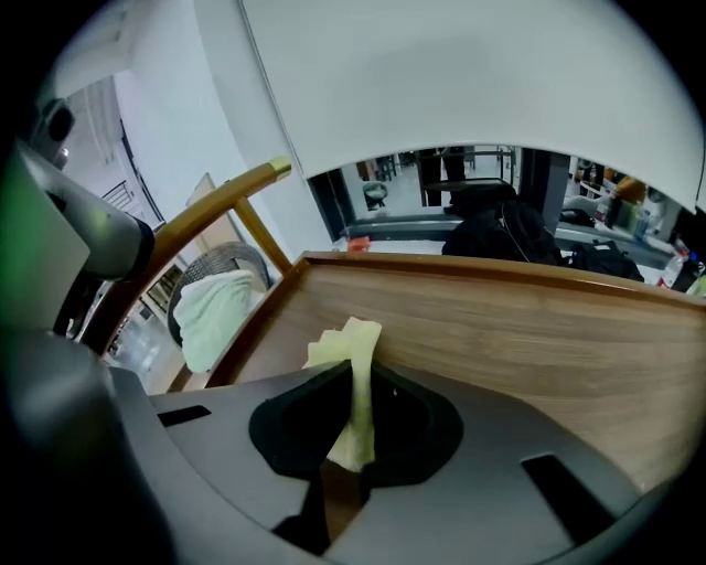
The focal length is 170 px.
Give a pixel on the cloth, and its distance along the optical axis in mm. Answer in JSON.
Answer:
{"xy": [351, 343], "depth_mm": 114}

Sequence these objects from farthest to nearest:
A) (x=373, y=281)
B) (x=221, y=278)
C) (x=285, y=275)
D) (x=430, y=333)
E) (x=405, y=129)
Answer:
1. (x=221, y=278)
2. (x=405, y=129)
3. (x=285, y=275)
4. (x=373, y=281)
5. (x=430, y=333)

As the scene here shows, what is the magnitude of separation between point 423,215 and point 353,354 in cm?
80.7

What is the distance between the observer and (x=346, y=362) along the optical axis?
10.3 cm

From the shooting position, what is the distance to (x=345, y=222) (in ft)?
2.92

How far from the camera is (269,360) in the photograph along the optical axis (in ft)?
0.44

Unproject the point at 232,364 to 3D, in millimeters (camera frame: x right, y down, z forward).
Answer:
(-133, 88, 137)

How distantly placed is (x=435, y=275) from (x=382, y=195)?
1361 mm

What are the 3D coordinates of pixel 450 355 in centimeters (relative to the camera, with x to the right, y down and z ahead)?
(5.9, 5.0, 9.6)

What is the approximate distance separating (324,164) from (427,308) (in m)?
0.63

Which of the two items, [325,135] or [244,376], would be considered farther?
[325,135]

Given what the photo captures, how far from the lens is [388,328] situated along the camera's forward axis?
0.12m

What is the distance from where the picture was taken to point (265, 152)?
44.6 cm

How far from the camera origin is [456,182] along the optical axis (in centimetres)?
109.1

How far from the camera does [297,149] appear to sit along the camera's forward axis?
20.49 inches

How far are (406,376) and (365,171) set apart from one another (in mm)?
3533

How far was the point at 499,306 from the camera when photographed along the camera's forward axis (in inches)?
4.10

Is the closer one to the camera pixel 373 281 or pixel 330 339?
pixel 330 339
